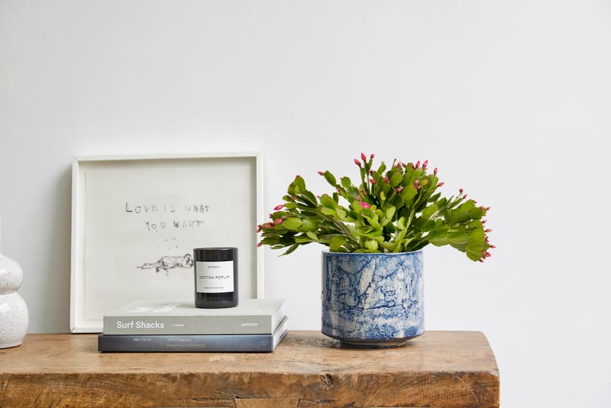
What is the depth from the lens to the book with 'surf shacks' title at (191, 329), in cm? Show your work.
Edges: (103, 325), (286, 325)
Physical size across the line of sight ≈ 32.5 cm
Size in the image = 286 - 103 = 183 px
Focal length ≈ 590 px
Distance = focal length · physical size / size in the image = 590 · 32.5 / 183 = 104.8 cm
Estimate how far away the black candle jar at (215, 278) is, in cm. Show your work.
Edges: (215, 247), (215, 308)
Physical size across the line of sight ≈ 11.3 cm
Size in the image = 308 - 247 = 61 px
Distance = focal length · physical size / size in the image = 590 · 11.3 / 61 = 109.3 cm
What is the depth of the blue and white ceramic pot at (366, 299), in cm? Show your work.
Edges: (321, 298), (424, 298)
Physical size across the line of sight ≈ 17.8 cm
Size in the image = 424 - 321 = 103 px
Distance = focal length · physical size / size in the image = 590 · 17.8 / 103 = 102.0 cm
